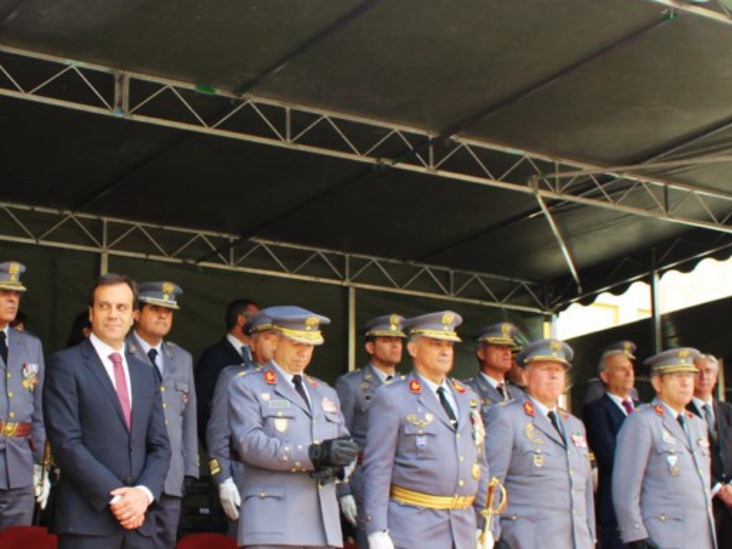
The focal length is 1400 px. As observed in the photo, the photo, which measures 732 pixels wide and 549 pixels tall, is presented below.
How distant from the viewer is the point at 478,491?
5.90 m

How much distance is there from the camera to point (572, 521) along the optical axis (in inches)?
240

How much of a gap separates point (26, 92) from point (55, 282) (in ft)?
9.31

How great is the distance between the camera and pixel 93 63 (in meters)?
7.69

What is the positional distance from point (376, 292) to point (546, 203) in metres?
2.13

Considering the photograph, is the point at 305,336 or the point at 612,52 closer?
the point at 305,336

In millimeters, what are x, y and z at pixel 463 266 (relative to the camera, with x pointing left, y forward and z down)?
(-823, 12276, -66)

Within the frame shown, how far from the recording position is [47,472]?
6.59m

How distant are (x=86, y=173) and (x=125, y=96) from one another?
5.31ft

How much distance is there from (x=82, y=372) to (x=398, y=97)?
400 cm

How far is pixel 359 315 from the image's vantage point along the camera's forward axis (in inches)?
474

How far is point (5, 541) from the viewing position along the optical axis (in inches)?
204

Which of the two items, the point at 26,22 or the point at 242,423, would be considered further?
the point at 26,22

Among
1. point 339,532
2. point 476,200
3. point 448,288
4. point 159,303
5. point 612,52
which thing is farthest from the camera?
point 448,288

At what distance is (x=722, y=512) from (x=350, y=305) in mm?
4076

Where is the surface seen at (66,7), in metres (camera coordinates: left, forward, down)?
(1.50, 6.92, -1.35)

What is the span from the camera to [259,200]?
10196 millimetres

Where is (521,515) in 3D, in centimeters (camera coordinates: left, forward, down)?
(-64, 605, 102)

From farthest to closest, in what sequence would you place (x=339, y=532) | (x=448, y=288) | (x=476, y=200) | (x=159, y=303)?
1. (x=448, y=288)
2. (x=476, y=200)
3. (x=159, y=303)
4. (x=339, y=532)

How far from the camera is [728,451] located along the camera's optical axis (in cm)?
827

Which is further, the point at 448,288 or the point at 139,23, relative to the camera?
the point at 448,288

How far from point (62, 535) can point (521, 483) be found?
221 cm

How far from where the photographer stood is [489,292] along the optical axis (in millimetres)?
12657
